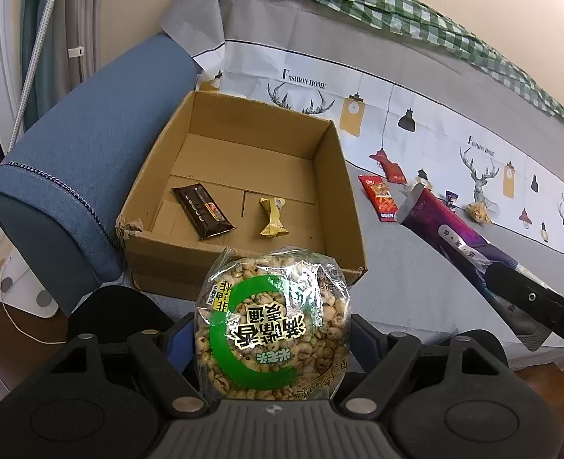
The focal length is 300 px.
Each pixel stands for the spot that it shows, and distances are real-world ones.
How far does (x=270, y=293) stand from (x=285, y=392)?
0.139 feet

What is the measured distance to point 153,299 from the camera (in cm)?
36.4

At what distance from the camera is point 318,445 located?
0.05 metres

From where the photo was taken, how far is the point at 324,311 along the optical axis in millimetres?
120

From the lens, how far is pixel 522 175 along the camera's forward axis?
789mm

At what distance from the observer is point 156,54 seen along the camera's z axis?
0.51m

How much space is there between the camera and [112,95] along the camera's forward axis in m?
0.37

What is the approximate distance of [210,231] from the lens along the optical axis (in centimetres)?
40.4

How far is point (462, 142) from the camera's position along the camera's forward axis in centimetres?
76.9

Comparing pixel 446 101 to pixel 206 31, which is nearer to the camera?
pixel 206 31

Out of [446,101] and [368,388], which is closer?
[368,388]

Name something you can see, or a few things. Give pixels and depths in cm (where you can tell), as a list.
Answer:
- green ring [270, 323]
- dark brown bar [202, 211]: 41.8 cm
- yellow wrapped candy [272, 216]: 42.2 cm
- cardboard box [165, 263]: 30.7 cm
- blue cushion [82, 172]: 27.9 cm

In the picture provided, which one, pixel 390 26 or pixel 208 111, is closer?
pixel 208 111

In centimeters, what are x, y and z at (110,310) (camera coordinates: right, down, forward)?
(-20.9, 9.6, 30.6)

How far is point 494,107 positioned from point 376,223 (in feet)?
2.20

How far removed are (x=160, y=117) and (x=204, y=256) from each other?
0.935ft

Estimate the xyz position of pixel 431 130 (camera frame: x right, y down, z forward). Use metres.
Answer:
(0.443, -0.299, 0.762)

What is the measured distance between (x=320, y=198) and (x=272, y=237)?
0.13 metres
